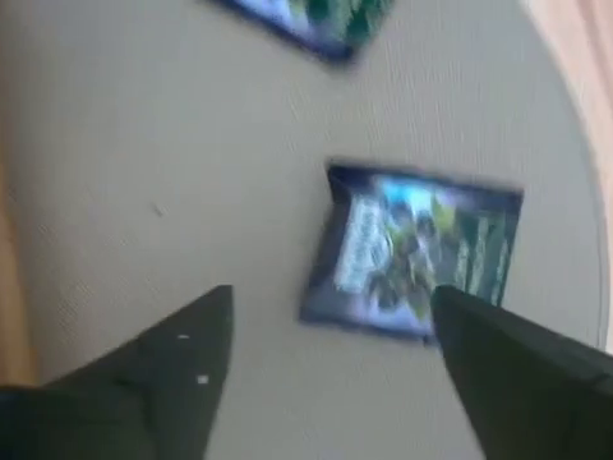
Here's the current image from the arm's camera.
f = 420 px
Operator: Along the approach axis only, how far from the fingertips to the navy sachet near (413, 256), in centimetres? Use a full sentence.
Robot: Ignoring sideways offset, the navy sachet near (413, 256) is ahead of the fingertips along the gripper's axis by 5.0 centimetres.
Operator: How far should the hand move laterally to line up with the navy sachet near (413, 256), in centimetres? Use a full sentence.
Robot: Seen from the wrist camera, the navy sachet near (413, 256) is offset from the fingertips by 3.3 centimetres to the right.
